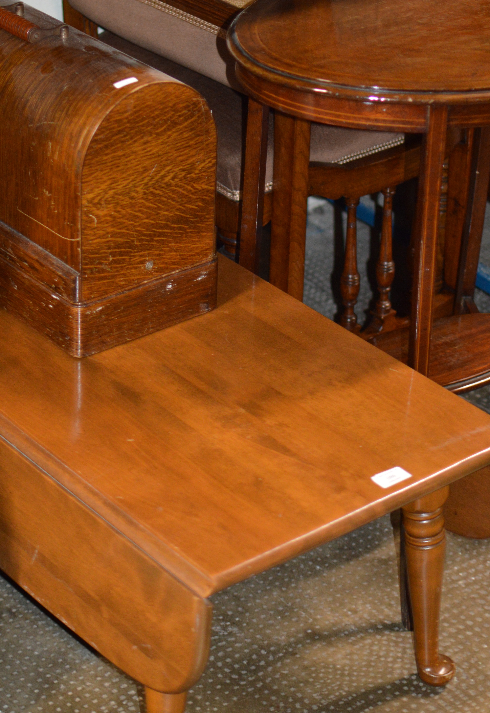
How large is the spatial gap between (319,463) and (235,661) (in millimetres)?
512

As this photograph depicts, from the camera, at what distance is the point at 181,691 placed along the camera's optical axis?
4.79 feet

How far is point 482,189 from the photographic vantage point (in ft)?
7.40

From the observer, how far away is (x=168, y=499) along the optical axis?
4.83 ft

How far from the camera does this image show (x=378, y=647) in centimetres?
195

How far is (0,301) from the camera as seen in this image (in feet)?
5.95

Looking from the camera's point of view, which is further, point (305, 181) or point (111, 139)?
point (305, 181)

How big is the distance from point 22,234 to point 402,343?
71cm

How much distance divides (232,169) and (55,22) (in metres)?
0.43

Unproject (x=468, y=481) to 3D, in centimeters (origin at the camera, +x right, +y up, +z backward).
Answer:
(31, -17, -179)

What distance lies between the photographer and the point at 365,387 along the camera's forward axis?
1.67 m

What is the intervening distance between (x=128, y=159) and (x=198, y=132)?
12 cm

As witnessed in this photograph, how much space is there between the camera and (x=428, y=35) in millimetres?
1646

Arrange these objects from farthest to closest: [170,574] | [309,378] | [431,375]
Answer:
[431,375], [309,378], [170,574]

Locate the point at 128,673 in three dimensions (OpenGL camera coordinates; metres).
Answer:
(-0.14, -0.37, -1.52)

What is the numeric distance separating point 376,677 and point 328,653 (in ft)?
0.28

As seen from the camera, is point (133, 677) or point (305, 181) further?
point (305, 181)

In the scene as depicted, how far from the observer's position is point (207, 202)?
1724 millimetres

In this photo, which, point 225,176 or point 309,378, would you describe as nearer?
point 309,378

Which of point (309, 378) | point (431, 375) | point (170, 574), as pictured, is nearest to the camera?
point (170, 574)

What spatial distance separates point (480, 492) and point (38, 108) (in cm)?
79

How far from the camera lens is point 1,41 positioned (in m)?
1.71

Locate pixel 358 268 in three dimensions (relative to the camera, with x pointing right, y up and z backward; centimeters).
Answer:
(27, 21, -296)
